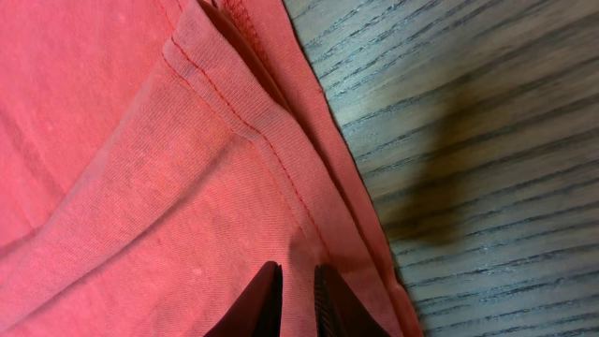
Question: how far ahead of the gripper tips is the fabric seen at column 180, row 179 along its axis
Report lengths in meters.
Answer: I'd say 0.027 meters.

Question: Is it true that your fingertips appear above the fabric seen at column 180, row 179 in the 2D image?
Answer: No.

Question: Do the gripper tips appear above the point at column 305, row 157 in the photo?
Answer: No.

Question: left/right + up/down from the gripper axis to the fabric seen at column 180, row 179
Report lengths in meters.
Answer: It's 0.043 meters left and 0.021 meters up.

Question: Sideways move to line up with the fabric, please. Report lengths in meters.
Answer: About 0.043 meters left, I think.

